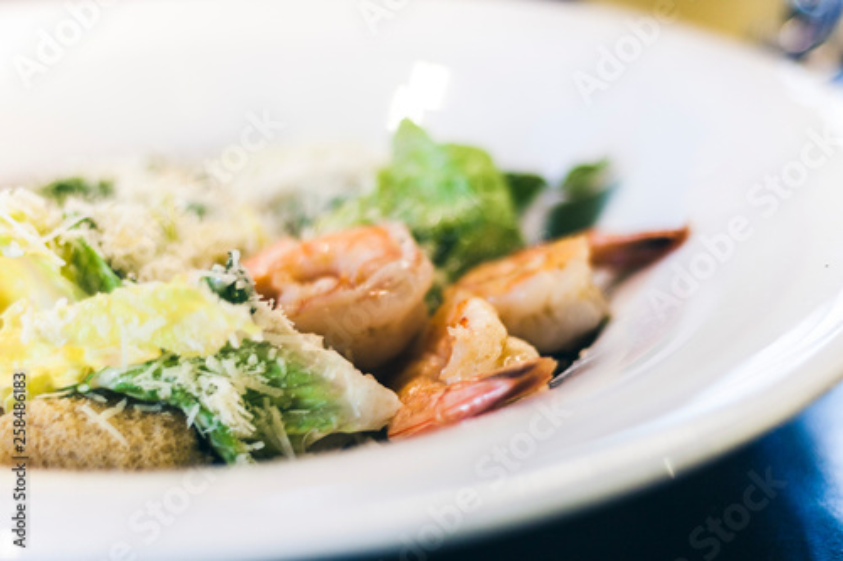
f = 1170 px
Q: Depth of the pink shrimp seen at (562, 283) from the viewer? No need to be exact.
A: 13 inches.
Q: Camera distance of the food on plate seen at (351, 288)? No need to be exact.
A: 12 inches.
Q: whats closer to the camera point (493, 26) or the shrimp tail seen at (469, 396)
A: The shrimp tail seen at (469, 396).
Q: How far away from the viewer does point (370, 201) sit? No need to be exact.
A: 15 inches.
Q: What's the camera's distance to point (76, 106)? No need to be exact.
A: 18 inches.
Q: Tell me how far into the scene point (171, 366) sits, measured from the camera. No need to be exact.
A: 10 inches.
